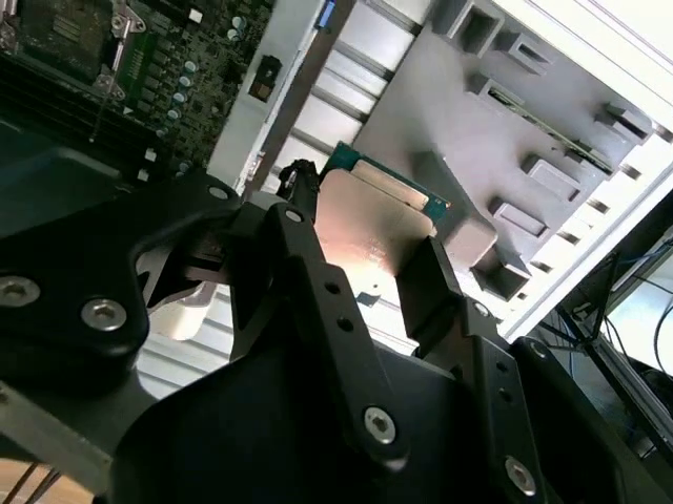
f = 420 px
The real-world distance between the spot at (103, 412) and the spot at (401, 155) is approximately 0.34 m.
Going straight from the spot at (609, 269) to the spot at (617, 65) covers 1.12 m.
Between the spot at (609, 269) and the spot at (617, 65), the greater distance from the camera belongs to the spot at (609, 269).
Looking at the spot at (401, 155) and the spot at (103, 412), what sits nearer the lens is the spot at (103, 412).
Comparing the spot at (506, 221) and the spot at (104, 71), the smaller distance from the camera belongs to the spot at (104, 71).
